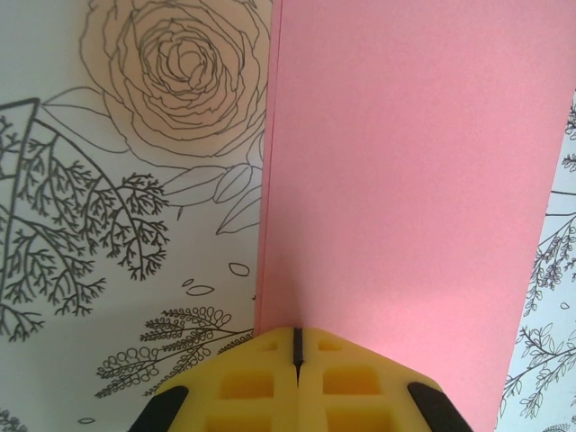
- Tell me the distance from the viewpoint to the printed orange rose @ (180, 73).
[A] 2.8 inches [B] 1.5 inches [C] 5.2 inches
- [A] 2.8 inches
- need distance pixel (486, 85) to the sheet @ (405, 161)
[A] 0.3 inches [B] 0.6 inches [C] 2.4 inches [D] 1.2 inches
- [D] 1.2 inches
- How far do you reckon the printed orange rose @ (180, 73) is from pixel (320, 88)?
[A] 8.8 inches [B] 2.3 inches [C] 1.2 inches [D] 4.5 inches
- [C] 1.2 inches
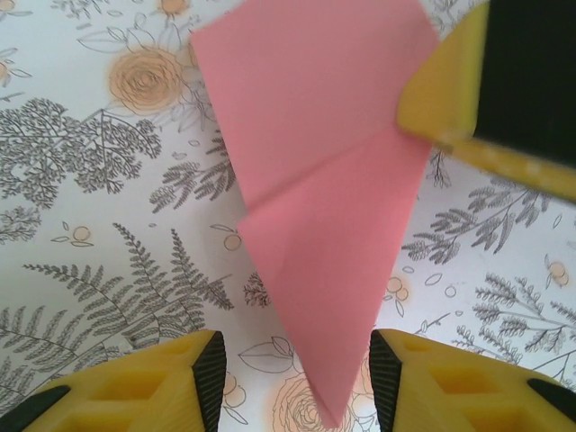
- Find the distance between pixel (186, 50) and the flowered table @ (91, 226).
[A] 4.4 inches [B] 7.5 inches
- [A] 4.4 inches
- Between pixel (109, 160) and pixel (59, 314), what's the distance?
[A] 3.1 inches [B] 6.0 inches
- [A] 3.1 inches
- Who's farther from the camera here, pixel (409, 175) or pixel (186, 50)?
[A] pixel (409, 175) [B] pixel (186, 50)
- [B] pixel (186, 50)
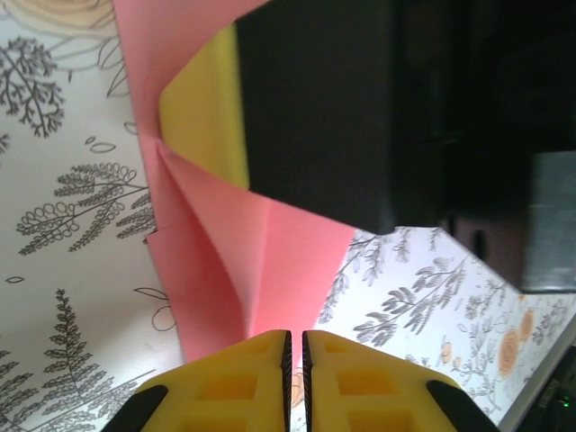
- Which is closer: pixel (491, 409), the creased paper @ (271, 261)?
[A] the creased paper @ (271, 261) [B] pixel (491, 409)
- [A] the creased paper @ (271, 261)
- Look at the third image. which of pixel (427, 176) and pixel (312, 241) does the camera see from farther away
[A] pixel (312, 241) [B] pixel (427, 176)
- [A] pixel (312, 241)
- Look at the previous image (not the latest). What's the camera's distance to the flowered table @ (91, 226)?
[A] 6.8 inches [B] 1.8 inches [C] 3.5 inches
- [A] 6.8 inches
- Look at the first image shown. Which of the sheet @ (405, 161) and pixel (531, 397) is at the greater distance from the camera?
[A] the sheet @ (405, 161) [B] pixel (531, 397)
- [B] pixel (531, 397)
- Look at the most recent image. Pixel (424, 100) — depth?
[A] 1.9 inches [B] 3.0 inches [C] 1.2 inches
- [B] 3.0 inches
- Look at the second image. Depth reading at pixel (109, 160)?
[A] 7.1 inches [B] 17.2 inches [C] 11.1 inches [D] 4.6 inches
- [A] 7.1 inches
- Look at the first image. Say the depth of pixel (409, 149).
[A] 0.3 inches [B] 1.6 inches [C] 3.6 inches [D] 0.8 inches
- [C] 3.6 inches
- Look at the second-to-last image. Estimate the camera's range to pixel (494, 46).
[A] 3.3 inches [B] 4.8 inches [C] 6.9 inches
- [A] 3.3 inches
